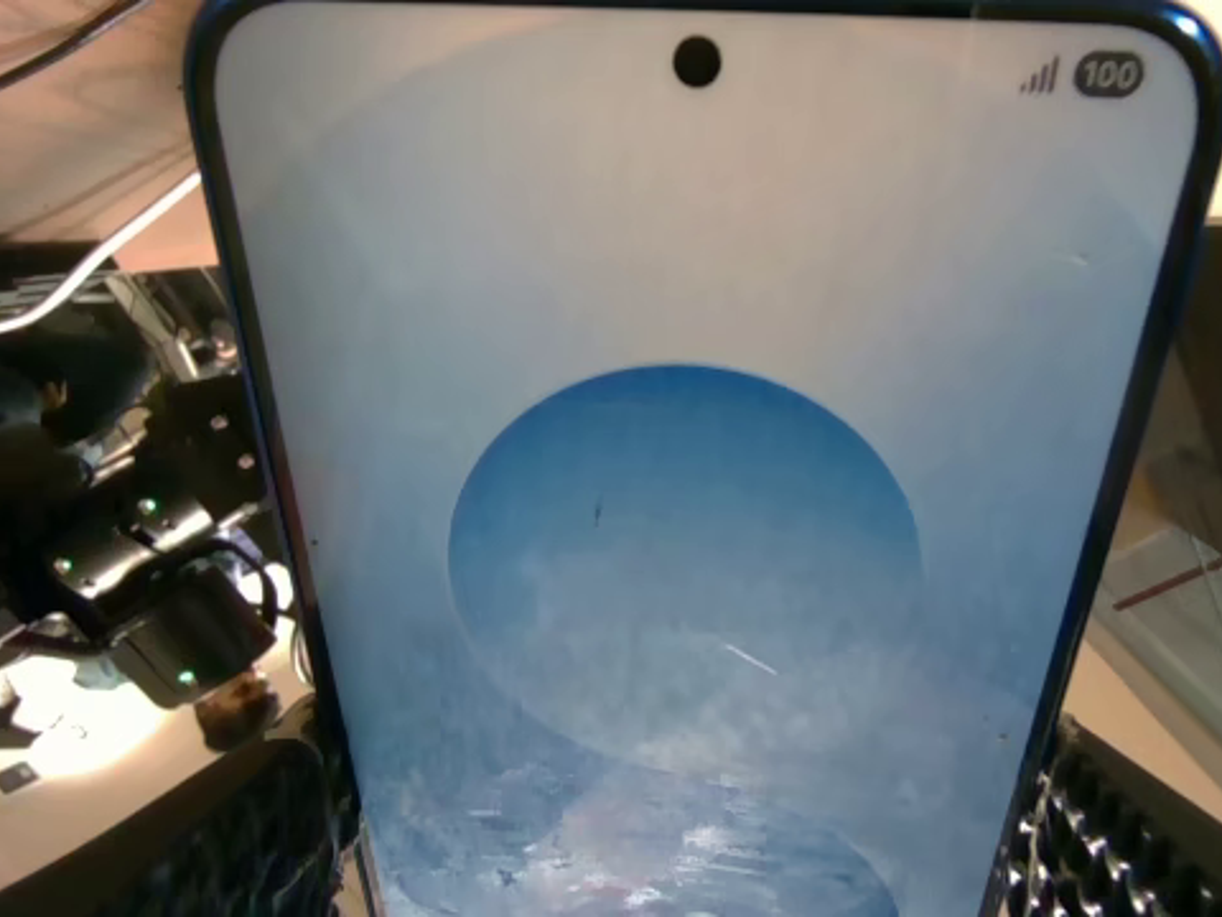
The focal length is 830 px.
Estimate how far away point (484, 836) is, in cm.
9.6
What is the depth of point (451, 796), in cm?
9.4
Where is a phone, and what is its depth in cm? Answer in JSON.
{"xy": [703, 271], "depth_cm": 6.9}
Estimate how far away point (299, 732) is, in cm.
8.9
